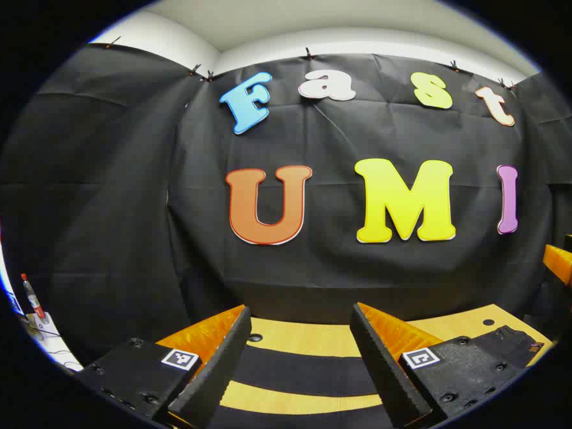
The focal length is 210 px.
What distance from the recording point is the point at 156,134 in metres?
0.692

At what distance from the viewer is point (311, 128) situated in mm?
684

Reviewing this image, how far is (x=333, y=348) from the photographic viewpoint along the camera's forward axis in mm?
452

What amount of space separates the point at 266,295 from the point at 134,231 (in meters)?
0.563

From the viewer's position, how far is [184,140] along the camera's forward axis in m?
0.792

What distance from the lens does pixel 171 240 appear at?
732 millimetres

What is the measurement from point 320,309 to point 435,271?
0.424 meters

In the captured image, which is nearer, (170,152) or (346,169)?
(346,169)

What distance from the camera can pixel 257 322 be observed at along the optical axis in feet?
2.074

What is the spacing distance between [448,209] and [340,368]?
653mm

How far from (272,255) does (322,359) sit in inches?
16.14

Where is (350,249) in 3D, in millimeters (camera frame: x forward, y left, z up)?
(610, -200, -123)

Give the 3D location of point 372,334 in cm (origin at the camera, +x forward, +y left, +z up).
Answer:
(8.8, -4.6, -7.5)

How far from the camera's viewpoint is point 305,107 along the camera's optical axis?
69.9 cm

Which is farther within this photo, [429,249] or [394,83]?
[394,83]

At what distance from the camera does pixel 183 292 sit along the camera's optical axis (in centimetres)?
72.1

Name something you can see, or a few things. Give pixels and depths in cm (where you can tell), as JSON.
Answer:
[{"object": "red-capped pen", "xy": [31, 297]}, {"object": "light wooden table", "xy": [306, 338], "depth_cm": 51.9}, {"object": "black cloth wall", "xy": [345, 266], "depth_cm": 61.1}]
